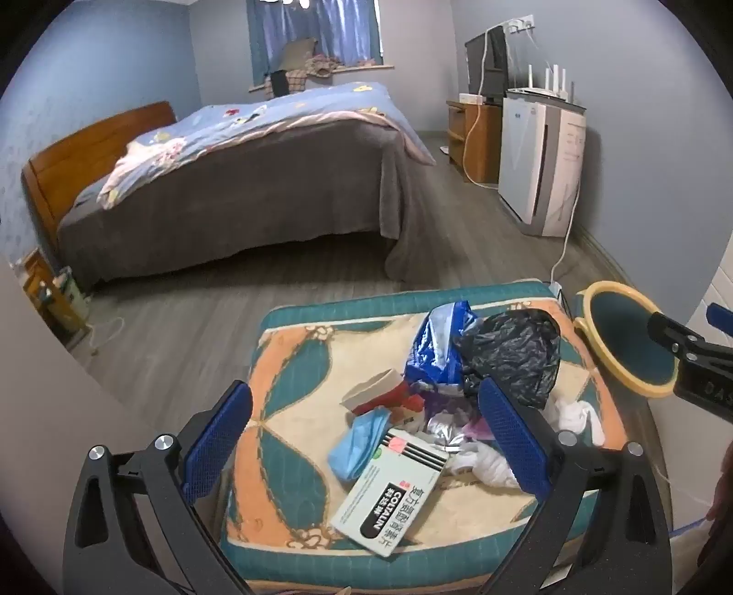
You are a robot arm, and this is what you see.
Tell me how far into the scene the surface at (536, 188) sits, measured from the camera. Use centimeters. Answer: Roughly 89.3 cm.
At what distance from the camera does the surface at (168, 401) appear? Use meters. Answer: 0.599 m or so.
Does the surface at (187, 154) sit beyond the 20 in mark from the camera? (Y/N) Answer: Y
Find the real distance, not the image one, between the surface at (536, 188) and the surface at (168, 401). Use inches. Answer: Looks like 56.3 in.
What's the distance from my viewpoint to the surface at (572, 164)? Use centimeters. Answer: The camera is 78.4 cm from the surface at (572, 164).
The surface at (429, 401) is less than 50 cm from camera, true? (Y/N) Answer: Y
